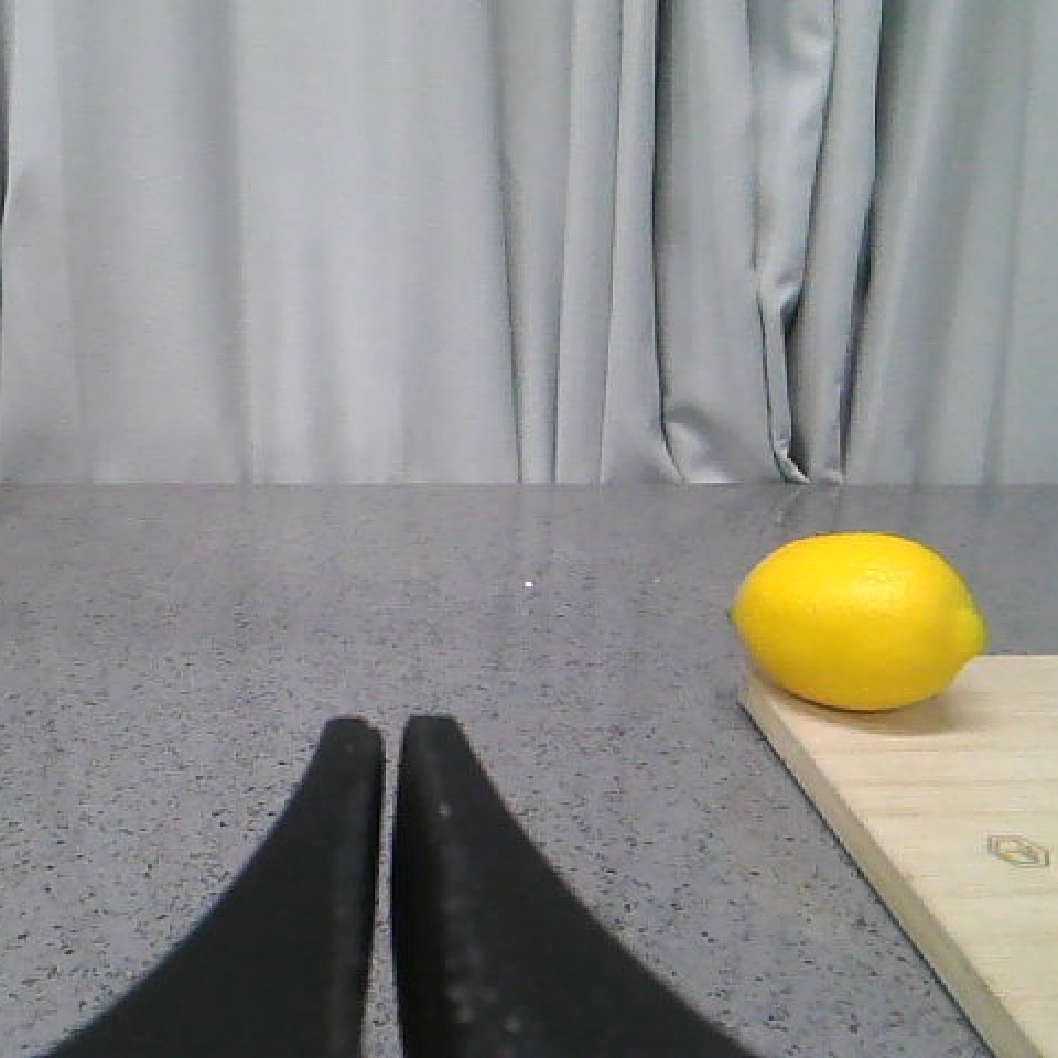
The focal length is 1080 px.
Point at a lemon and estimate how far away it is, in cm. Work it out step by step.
Pixel: (856, 618)
Opposite edges: (858, 534), (858, 708)
Size in the image = 708 - 534 = 174 px
True size: about 6.5 cm
Distance from the camera = focal length * true size / size in the image = 1080 * 6.5 / 174 = 40.3 cm
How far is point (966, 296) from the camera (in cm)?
79.3
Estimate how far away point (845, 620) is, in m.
0.397
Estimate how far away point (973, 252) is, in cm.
78.6
